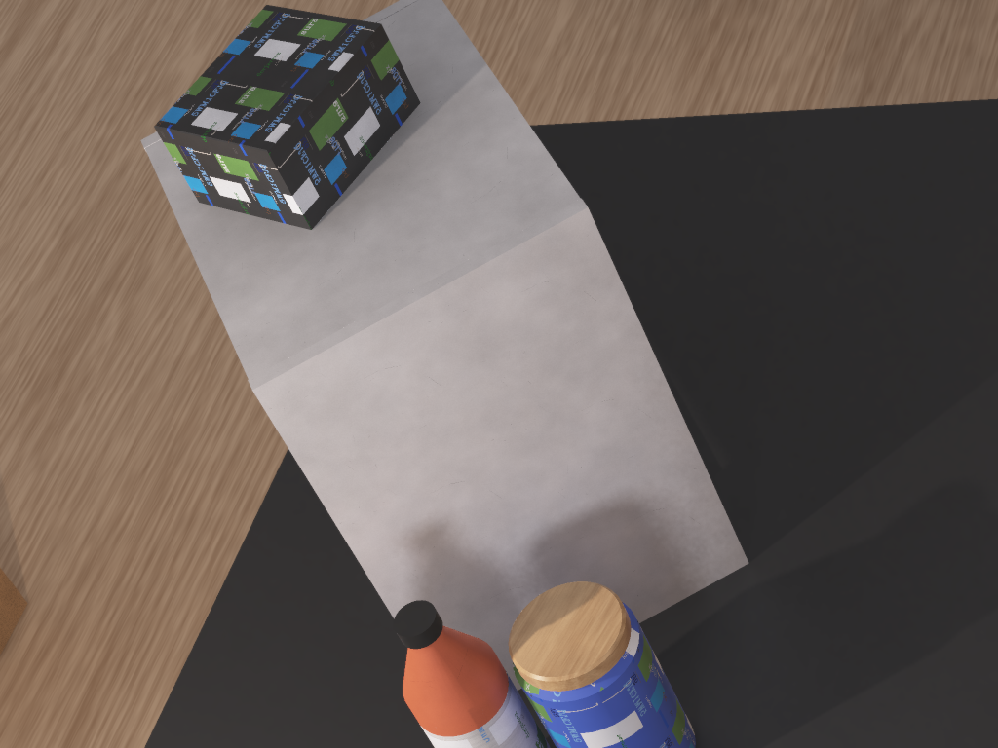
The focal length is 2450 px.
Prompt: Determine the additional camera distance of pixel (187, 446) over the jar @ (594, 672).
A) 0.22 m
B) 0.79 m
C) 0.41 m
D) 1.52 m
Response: D)

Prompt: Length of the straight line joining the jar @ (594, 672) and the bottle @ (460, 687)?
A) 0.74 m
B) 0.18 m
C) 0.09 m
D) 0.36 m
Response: C)

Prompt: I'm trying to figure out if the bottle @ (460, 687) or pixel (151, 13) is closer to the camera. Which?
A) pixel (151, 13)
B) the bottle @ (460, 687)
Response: B)

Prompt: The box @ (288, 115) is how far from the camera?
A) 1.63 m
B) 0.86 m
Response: A)

